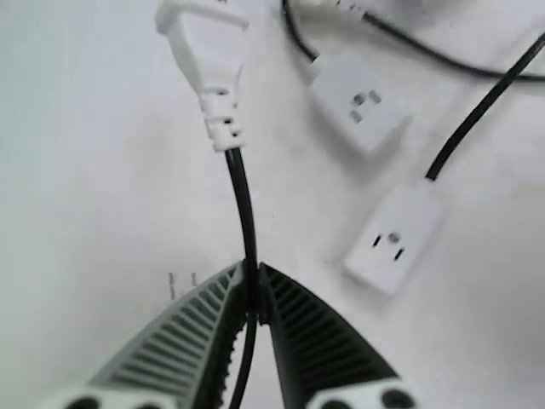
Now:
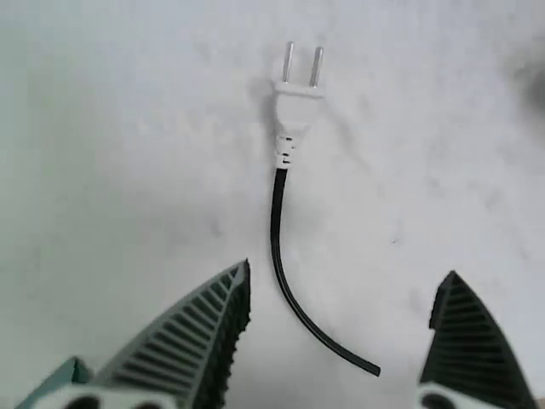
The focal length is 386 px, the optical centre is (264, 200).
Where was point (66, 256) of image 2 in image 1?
out of view
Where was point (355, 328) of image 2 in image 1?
out of view
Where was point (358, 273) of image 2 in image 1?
out of view
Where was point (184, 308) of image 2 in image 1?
on the gripper
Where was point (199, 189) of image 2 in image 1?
hidden
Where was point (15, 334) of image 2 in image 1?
out of view
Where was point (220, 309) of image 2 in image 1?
on the gripper
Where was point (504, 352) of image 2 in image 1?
on the gripper
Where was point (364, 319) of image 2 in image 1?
out of view
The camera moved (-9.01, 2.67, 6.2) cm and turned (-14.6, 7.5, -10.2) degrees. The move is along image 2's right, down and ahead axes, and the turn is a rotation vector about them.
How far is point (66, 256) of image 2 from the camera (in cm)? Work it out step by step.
In image 1: out of view, so can't triangulate
Depth: about 19.9 cm
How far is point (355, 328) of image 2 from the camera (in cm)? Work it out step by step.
In image 1: out of view, so can't triangulate
Depth: about 18.8 cm
